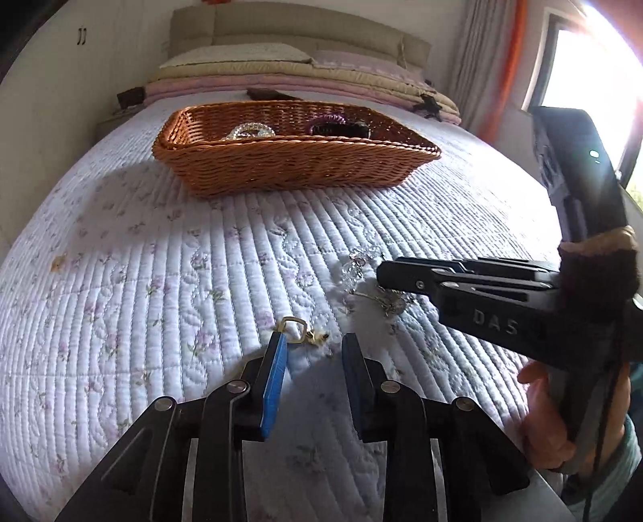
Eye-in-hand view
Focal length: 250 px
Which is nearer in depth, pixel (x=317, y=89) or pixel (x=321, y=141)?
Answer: pixel (x=321, y=141)
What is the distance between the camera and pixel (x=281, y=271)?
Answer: approx. 16.1 cm
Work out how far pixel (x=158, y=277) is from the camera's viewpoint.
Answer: approx. 14.1 cm
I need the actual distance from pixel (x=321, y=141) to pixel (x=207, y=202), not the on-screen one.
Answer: approx. 11.1 cm
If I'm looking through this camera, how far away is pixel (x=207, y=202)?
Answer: approx. 20.0 cm
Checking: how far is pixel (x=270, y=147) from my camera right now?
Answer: approx. 15.9 cm
